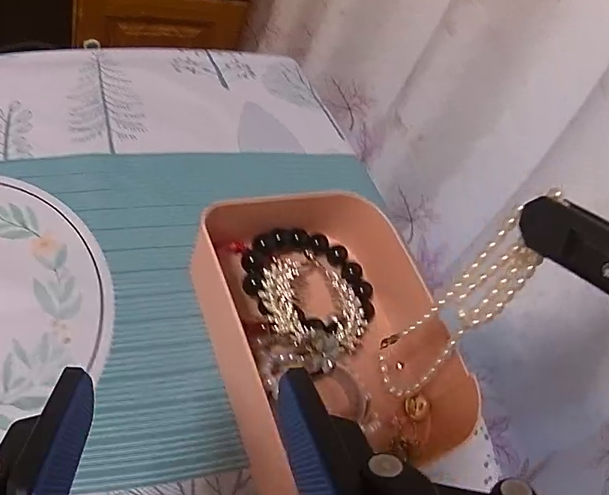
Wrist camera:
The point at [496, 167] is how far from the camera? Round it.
approximately 17in
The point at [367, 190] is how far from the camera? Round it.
approximately 16in
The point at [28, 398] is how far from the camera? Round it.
approximately 8in
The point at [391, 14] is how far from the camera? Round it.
approximately 22in
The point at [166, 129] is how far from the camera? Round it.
approximately 14in
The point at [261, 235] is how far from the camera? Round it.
approximately 11in
